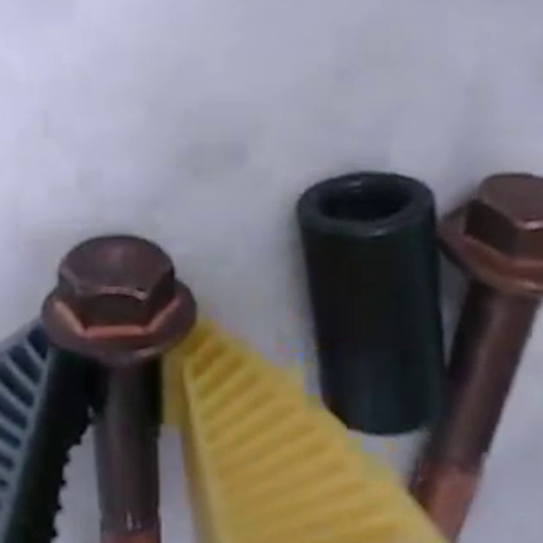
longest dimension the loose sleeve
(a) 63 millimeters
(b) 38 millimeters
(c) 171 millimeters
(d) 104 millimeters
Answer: (b) 38 millimeters
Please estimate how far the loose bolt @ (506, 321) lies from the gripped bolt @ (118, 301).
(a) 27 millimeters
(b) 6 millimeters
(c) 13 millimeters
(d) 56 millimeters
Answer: (d) 56 millimeters
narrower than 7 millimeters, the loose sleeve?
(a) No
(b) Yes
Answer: (a) No
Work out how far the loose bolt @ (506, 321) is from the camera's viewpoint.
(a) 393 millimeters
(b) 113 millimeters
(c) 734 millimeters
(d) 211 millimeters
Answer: (b) 113 millimeters
